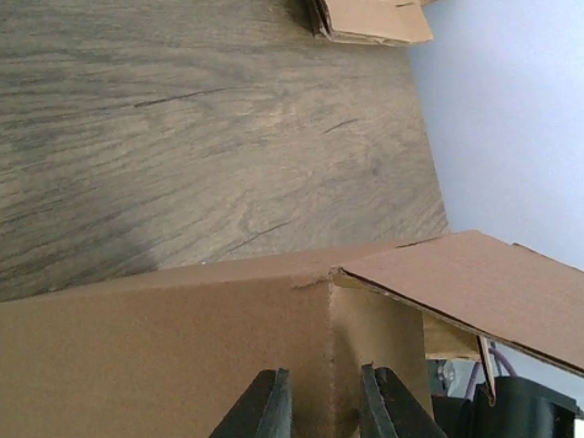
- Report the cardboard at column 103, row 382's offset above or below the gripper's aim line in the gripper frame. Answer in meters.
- The gripper should go 0.029 m down.
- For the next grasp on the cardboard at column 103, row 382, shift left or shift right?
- It's left for the cardboard at column 103, row 382.
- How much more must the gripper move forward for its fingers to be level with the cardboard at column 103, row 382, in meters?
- Roughly 0.035 m ahead of the tips.
